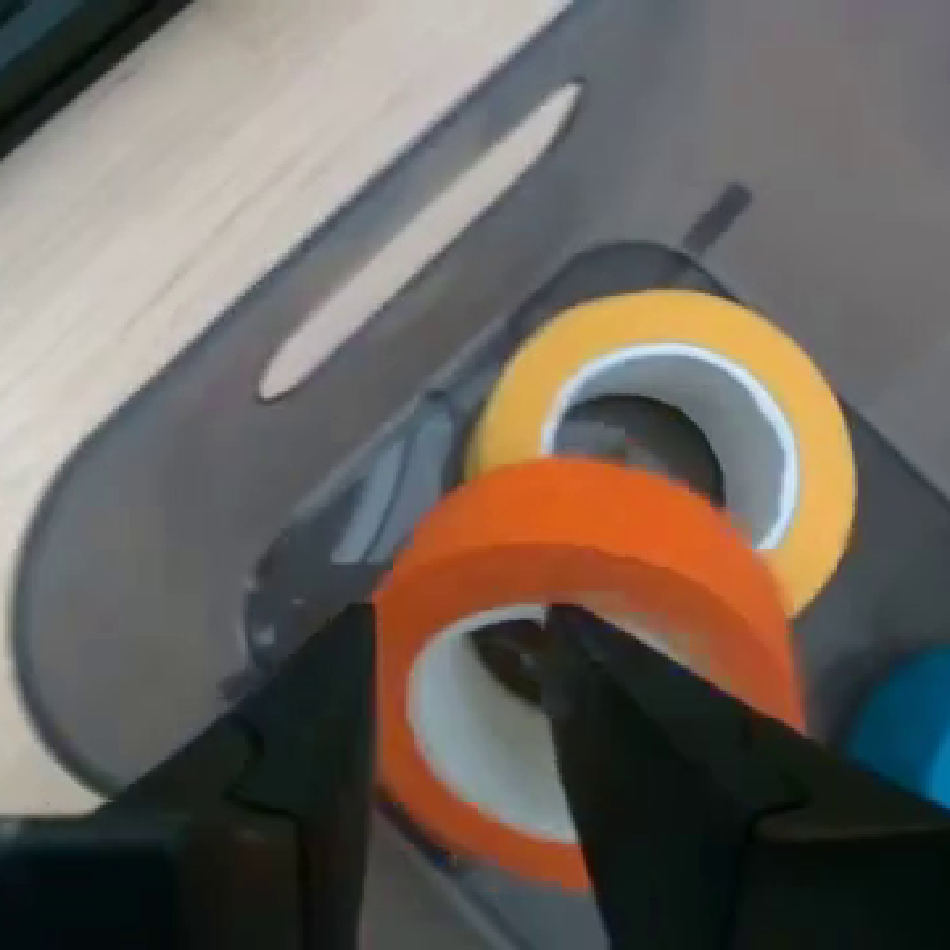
Which way, right or left, should the yellow roll located at (690,397) be pushed, as seen from the camera, to bring it to the middle of the picture? Return JSON. Answer: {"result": "left"}
Is more or less of the yellow roll located at (690,397) found on the photo's left half than on its right half? Return JSON. Answer: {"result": "less"}
